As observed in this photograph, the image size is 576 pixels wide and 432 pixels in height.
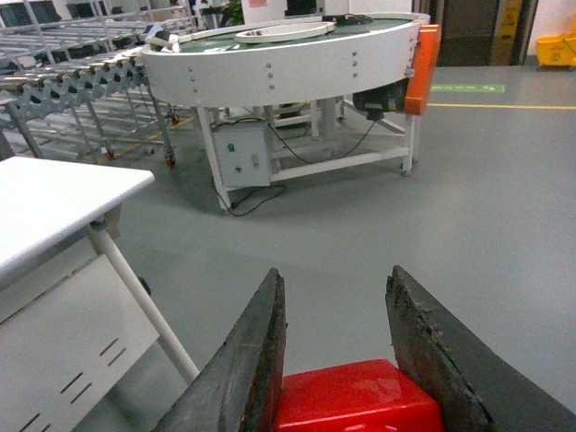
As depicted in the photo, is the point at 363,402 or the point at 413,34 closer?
the point at 363,402

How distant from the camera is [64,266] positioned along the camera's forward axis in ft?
2.552

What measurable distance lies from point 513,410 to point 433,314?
2.1 centimetres

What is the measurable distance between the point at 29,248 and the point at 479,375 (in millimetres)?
675

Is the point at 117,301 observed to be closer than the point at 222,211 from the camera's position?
Yes

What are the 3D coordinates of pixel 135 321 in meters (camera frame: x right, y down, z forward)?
(-0.368, 0.254, 0.887)

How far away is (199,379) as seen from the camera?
65 mm

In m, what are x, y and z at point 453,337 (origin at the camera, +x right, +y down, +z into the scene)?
(0.031, 0.023, 0.067)

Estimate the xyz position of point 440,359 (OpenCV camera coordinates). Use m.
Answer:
(0.029, 0.027, 0.068)

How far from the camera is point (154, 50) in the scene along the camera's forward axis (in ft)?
7.035

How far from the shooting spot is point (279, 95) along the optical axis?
1.690 m

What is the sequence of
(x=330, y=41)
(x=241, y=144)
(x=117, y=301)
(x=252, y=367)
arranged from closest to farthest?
(x=252, y=367)
(x=117, y=301)
(x=330, y=41)
(x=241, y=144)

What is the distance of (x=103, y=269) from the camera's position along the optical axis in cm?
83.3

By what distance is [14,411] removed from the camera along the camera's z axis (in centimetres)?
69.5

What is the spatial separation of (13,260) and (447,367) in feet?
2.173

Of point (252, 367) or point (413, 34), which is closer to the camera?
point (252, 367)

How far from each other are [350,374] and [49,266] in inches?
32.87

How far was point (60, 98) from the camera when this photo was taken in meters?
2.050

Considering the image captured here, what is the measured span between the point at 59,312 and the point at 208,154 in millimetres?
1311

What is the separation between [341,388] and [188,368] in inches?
41.07

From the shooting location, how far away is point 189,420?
0.060m

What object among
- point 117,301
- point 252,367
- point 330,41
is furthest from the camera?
point 330,41

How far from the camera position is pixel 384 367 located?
84 mm
